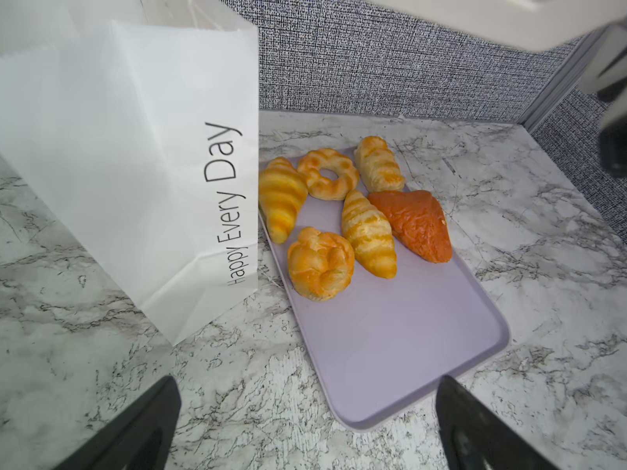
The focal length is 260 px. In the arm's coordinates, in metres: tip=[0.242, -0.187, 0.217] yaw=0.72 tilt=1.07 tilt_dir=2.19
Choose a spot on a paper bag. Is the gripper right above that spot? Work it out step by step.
Paper bag: at (100, 163)
Going straight down, the gripper lands at: (267, 418)
Offset right in the image ≈ -0.097 m
Offset up in the image ≈ 0.089 m
Image right, in the arm's axes = (cos(yaw), sin(yaw)) = (cos(0.72), sin(0.72)) = (0.752, 0.659)
Image up, in the arm's axes = (-sin(yaw), cos(yaw)) = (-0.659, 0.752)
Move = offset right · image right + offset up · image up = -0.097 · (0.752, 0.659) + 0.089 · (-0.659, 0.752) = (-0.132, 0.003) m
Goal = tip + move = (0.242, -0.187) + (-0.132, 0.003) = (0.110, -0.184) m
Length of the move = √((-0.132)² + 0.003²) = 0.132 m
Lined up (within 0.02 m)? 0.132 ≥ 0.02, so no
